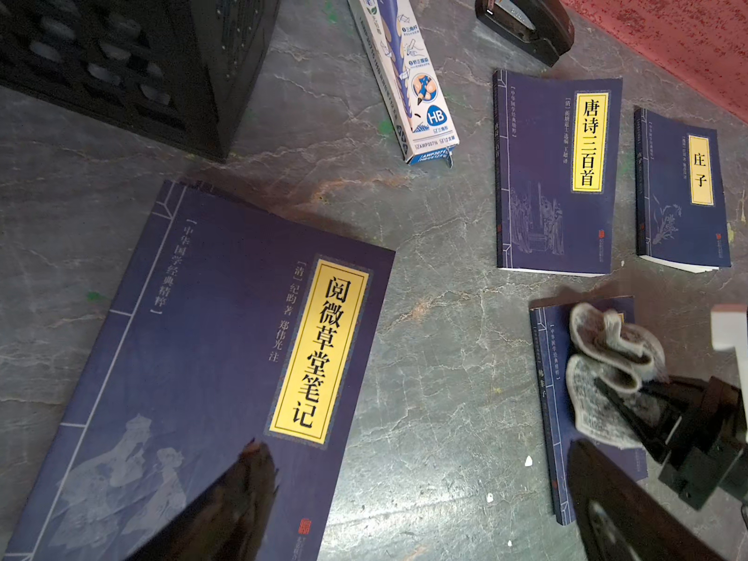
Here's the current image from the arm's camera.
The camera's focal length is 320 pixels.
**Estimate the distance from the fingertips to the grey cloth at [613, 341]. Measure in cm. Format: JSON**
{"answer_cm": 25.9}

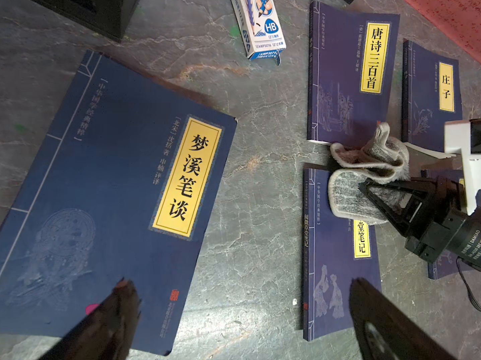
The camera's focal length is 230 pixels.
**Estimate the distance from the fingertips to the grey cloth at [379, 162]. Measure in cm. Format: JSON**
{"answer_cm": 25.0}

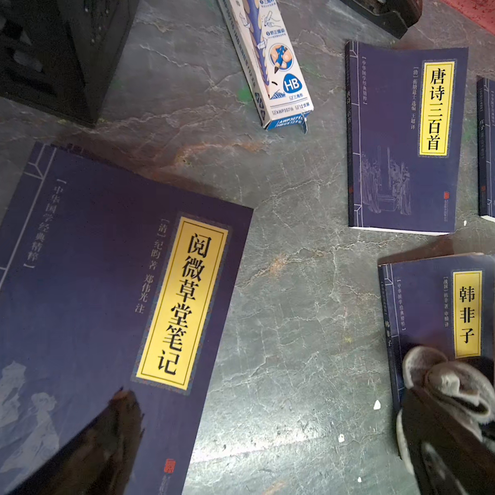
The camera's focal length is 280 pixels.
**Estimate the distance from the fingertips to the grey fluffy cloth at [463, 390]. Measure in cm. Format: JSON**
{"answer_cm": 24.6}

